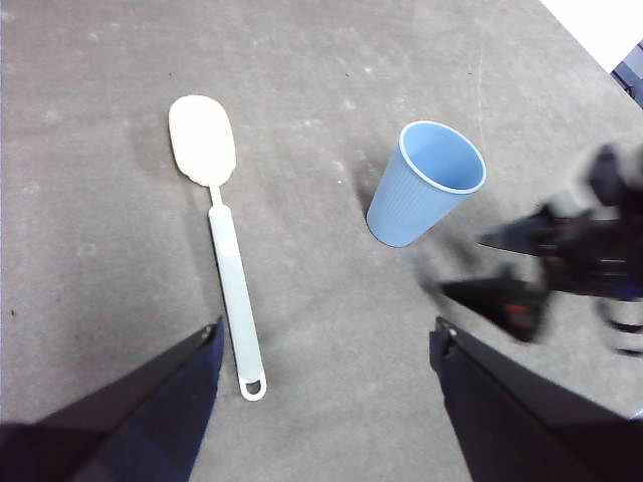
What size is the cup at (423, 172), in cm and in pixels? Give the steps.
Real size: about 12.1 cm
Edge pixels: (366, 218), (466, 138)
Size in the image = sqrt((466 - 366)^2 + (218 - 138)^2) = 128 px
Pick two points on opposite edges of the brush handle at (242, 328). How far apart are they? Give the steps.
Real size: about 16.7 cm
Edge pixels: (219, 203), (255, 400)
Size in the image = sqrt((255 - 219)^2 + (400 - 203)^2) = 200 px
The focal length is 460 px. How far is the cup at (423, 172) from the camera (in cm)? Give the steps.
Depth = focal length * real size / size in the image = 460 * 12.1 / 128 = 43.5 cm
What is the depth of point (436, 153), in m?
0.432
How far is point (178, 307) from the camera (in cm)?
35.8
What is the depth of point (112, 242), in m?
0.370
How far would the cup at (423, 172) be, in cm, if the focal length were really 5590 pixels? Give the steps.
Depth = focal length * real size / size in the image = 5590 * 12.1 / 128 = 528.4 cm
